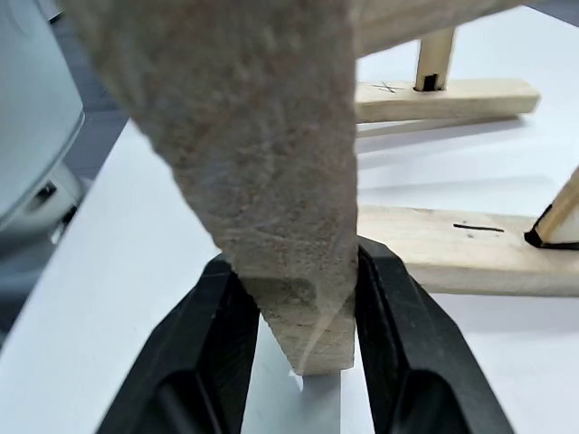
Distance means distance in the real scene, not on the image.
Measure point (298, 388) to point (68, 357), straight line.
~4.6 inches
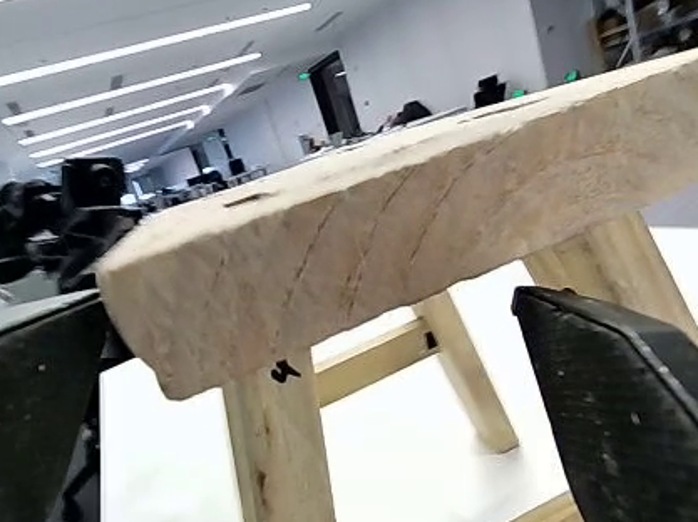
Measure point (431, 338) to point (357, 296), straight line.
~9.1 inches
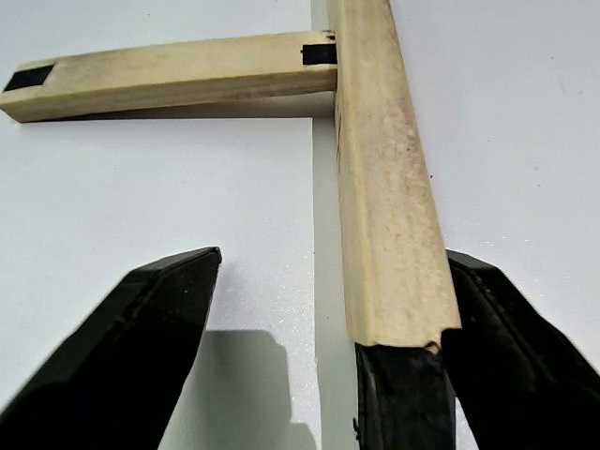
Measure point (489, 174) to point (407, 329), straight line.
~3.5 inches
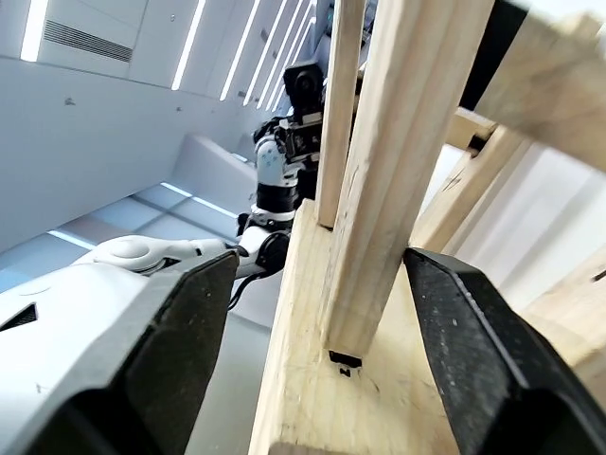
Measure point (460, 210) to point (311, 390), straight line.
~9.3 inches
